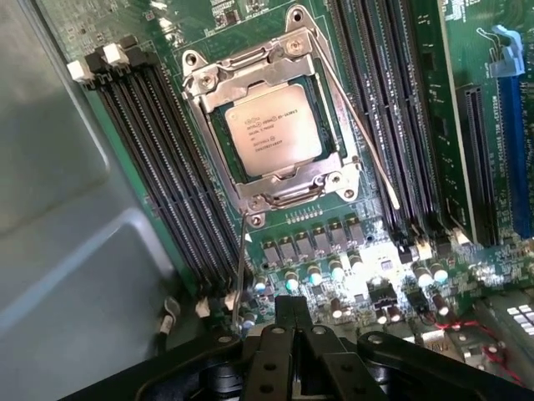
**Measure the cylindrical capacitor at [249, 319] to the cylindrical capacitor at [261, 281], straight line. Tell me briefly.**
That's roughly 0.031 m.

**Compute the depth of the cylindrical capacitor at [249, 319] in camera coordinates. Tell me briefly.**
Somewhere near 0.220 m.

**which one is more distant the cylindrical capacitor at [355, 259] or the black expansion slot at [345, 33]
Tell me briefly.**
I'd go with the cylindrical capacitor.

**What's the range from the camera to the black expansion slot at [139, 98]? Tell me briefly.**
0.172 m.

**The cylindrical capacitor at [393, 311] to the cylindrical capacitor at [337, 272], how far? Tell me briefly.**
Roughly 0.046 m in a straight line.

